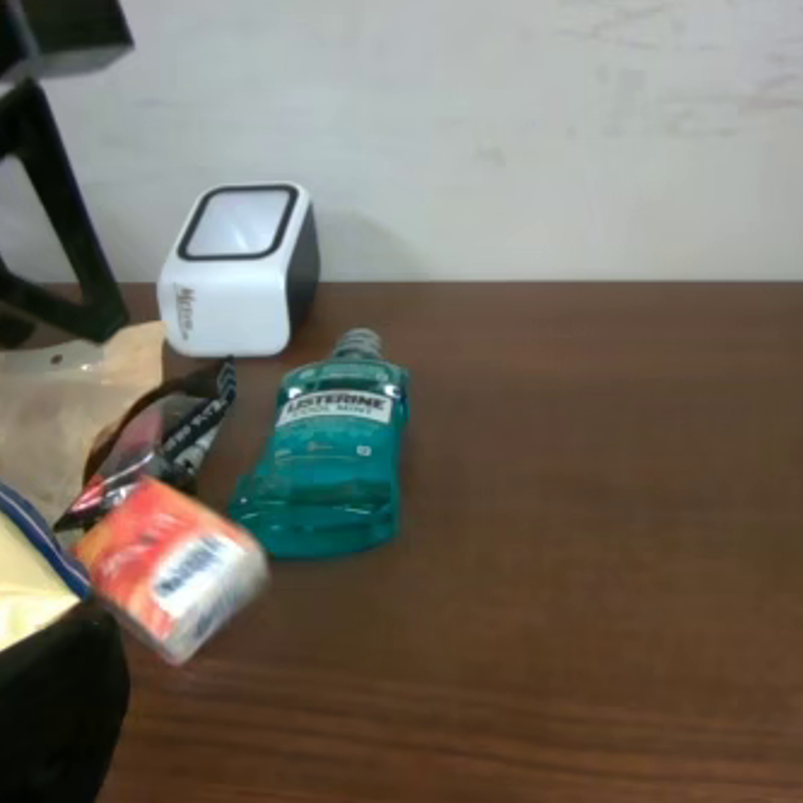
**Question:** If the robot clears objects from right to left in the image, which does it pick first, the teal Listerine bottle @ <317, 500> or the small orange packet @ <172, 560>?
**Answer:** the teal Listerine bottle

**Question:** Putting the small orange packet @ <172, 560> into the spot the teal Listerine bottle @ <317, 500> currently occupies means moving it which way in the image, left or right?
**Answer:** right

